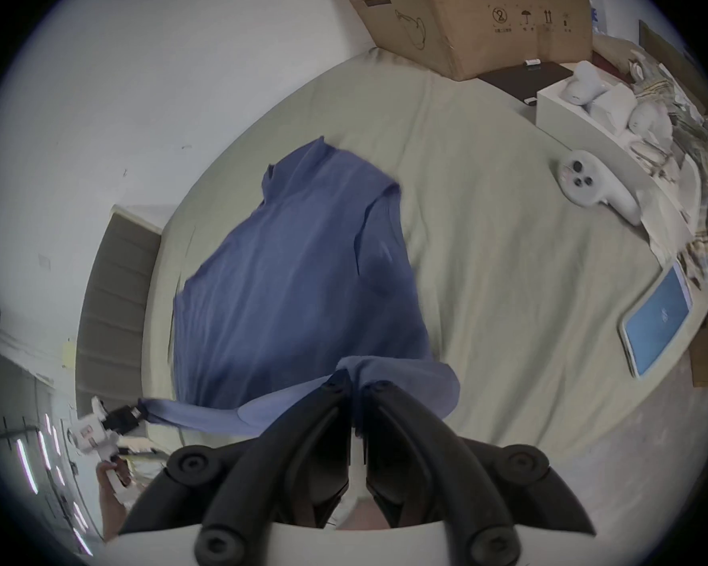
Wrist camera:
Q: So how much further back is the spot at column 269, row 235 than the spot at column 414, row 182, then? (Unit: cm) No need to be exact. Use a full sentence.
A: Along the viewing axis, the spot at column 269, row 235 lies beyond the spot at column 414, row 182 by 11 centimetres.
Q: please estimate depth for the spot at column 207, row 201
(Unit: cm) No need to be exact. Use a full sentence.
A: By my estimate, the spot at column 207, row 201 is 68 centimetres from the camera.
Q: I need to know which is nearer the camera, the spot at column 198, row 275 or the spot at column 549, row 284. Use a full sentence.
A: Comparing how far the spot at column 198, row 275 and the spot at column 549, row 284 are from the camera, the nearer is the spot at column 549, row 284.
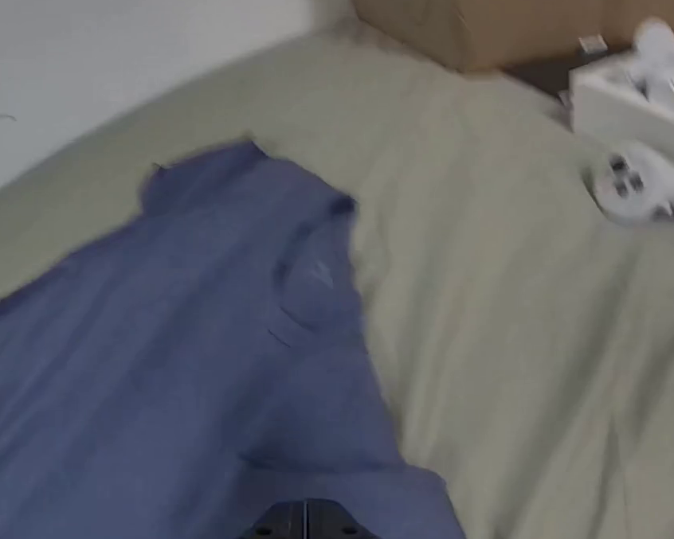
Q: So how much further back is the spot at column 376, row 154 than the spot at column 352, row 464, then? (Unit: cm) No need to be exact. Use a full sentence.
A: Along the viewing axis, the spot at column 376, row 154 lies beyond the spot at column 352, row 464 by 25 centimetres.
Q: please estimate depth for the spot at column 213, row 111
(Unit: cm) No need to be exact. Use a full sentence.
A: By my estimate, the spot at column 213, row 111 is 78 centimetres from the camera.
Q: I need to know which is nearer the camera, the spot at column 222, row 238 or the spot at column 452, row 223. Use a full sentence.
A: Comparing how far the spot at column 222, row 238 and the spot at column 452, row 223 are from the camera, the nearer is the spot at column 452, row 223.
